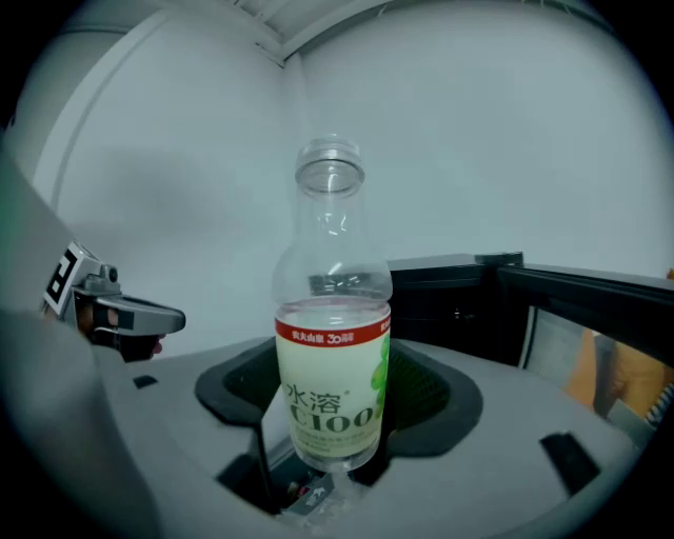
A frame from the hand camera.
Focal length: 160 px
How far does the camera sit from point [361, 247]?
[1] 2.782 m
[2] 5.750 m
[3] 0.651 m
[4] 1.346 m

3

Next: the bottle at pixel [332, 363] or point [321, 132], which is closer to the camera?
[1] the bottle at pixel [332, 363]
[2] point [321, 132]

1

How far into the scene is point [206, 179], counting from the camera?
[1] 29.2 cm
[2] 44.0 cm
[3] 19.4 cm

2

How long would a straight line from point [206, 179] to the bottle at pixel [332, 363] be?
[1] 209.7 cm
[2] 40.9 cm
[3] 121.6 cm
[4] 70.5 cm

4

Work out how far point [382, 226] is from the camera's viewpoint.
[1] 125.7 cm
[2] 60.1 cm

2

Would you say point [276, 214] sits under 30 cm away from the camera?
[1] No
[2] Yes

1

